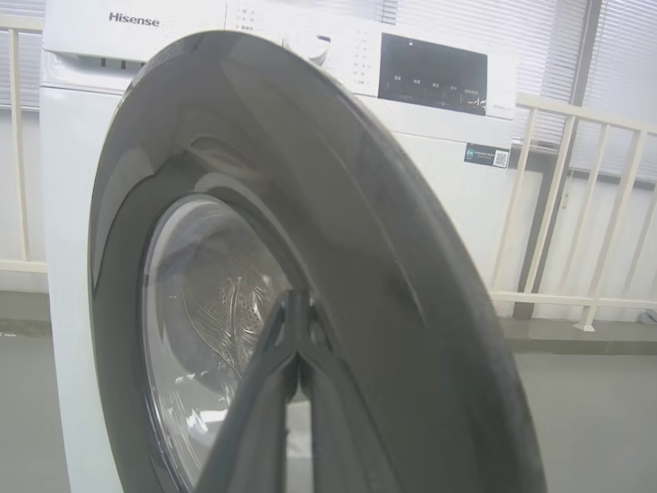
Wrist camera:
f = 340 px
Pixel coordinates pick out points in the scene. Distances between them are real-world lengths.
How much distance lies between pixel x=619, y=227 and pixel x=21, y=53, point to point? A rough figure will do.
About 253 cm.
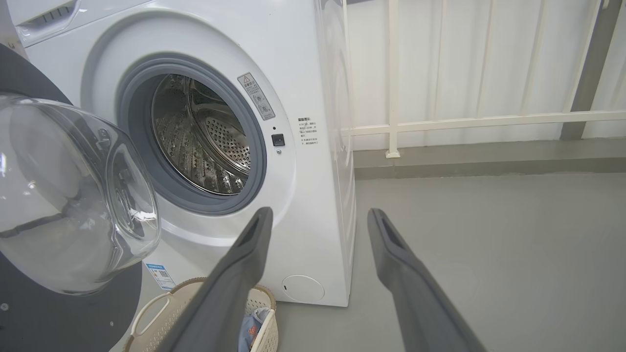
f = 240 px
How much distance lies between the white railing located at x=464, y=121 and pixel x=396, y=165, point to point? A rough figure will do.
About 39 cm.
